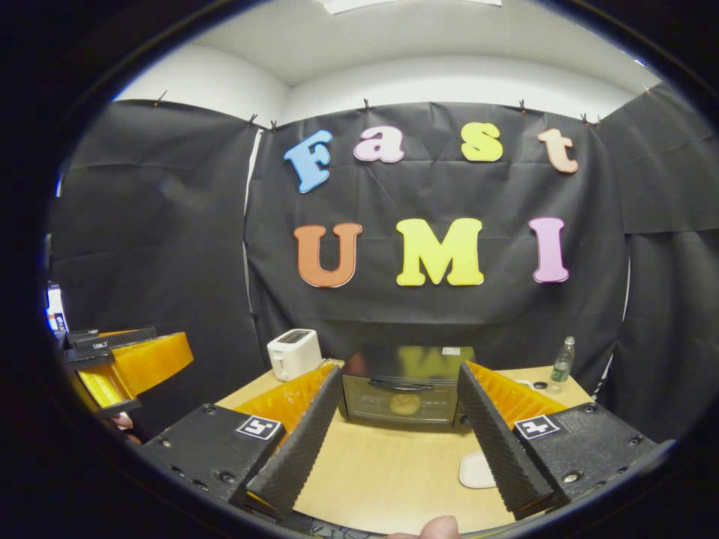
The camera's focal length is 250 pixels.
Tell me the distance from the viewpoint to the point at (366, 362). In inches, please. 22.3 inches
i need the depth for the point at (214, 199)
In inches, please. 38.5 inches
For the log: distance between the point at (422, 427) and the point at (323, 122)? In inches, please. 59.3 inches
What distance is the point at (426, 316) from the camera at? In inches, please. 36.3 inches
Q: distance between the point at (536, 183) and the point at (589, 290)? In inches, please. 23.0 inches
Find the distance between the point at (426, 316) and the point at (214, 199). In inches, please. 46.2 inches
